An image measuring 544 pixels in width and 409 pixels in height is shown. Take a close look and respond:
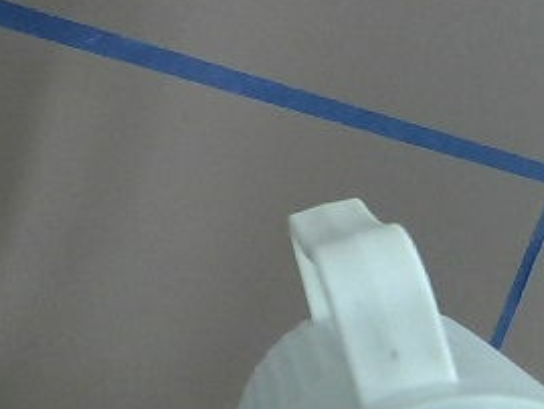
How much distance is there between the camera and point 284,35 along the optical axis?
0.397 metres

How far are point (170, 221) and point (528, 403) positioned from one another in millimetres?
244

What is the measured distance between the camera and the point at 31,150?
358mm

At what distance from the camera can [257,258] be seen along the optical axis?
43.1 centimetres

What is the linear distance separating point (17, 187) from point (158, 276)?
0.078m

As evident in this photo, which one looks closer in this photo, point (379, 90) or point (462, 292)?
point (379, 90)

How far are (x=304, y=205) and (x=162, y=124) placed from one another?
0.085 meters

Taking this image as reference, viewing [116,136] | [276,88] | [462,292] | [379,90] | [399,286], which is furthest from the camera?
[462,292]

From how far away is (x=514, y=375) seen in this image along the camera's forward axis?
191 mm

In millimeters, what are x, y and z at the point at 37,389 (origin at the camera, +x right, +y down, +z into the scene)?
(-98, 77, 397)

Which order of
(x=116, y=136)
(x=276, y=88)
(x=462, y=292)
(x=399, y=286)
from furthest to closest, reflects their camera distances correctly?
(x=462, y=292) > (x=276, y=88) > (x=116, y=136) > (x=399, y=286)

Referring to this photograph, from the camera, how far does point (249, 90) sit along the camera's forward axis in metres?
0.398

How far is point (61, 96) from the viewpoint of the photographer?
1.169 feet

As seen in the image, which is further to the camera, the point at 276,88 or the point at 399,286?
the point at 276,88

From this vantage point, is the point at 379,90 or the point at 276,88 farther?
the point at 379,90

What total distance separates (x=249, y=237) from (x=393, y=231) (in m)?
0.258

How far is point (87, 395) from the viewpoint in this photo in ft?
1.348

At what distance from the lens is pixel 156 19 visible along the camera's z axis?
0.365 metres

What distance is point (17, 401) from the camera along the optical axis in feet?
1.295

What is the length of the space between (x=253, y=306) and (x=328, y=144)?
8.2 cm

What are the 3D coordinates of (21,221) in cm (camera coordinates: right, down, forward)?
(-9.8, 0.7, 36.6)

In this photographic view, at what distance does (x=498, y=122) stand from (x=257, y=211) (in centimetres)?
13.9

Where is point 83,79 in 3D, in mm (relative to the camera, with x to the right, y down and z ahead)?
(-73, -48, 358)
